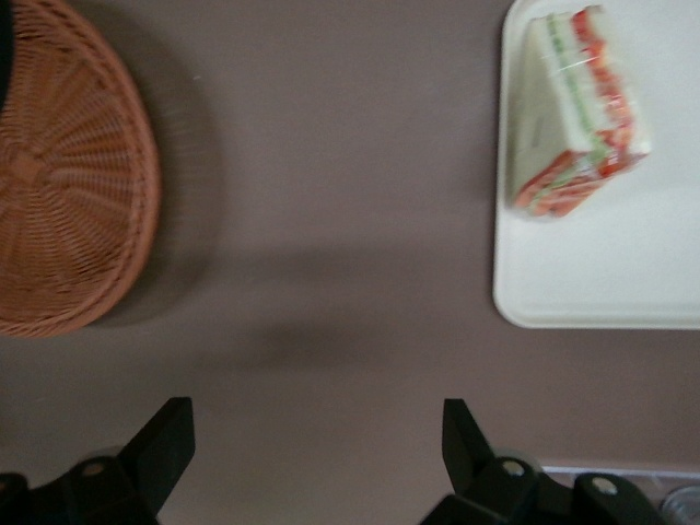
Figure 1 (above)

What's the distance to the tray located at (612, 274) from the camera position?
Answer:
Around 34.4 cm
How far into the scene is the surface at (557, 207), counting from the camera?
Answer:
Around 32.5 cm
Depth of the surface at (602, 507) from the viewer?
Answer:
Around 9.0 cm
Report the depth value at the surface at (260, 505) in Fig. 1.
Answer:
Around 45.0 cm
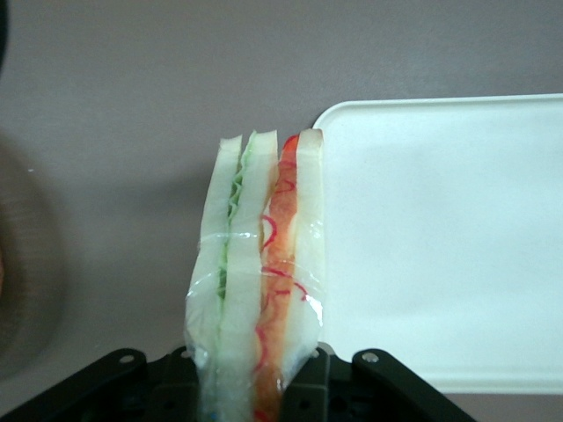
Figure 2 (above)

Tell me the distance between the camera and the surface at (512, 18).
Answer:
Around 26.3 cm
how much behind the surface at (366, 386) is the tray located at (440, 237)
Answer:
Around 19.4 cm
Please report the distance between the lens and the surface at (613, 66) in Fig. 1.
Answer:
Around 26.1 cm
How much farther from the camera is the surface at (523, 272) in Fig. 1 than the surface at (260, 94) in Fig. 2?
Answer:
7.1 cm
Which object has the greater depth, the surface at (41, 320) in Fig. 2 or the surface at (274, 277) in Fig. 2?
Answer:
The surface at (41, 320) in Fig. 2
